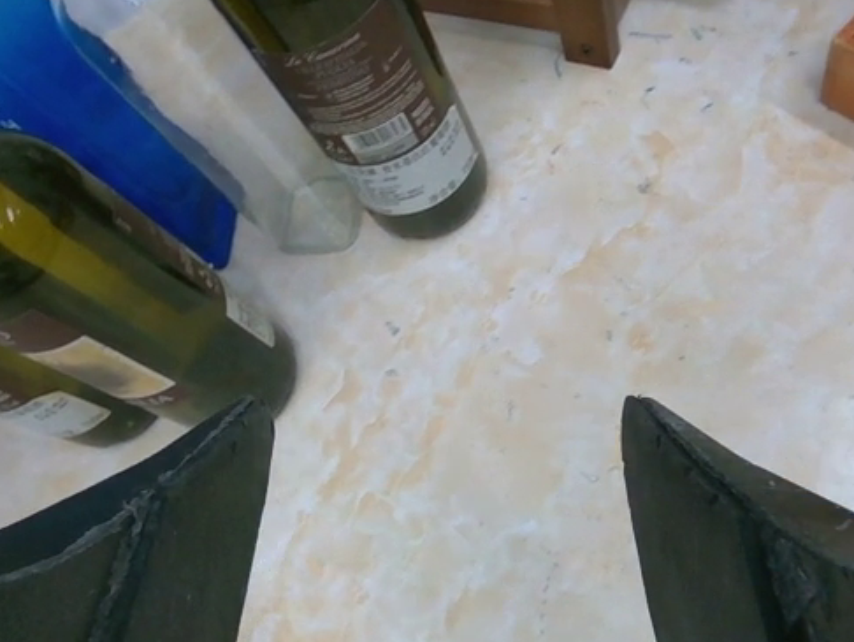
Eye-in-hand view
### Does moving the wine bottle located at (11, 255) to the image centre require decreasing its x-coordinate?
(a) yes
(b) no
b

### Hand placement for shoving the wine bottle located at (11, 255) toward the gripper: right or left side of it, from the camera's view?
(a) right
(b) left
b

